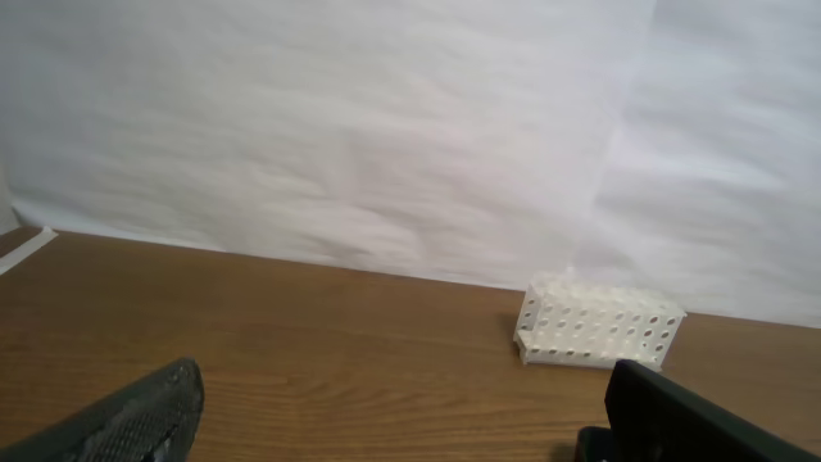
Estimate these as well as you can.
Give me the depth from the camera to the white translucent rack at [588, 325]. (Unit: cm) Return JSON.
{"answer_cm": 49.6}
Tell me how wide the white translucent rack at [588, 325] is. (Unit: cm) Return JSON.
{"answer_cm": 9.9}
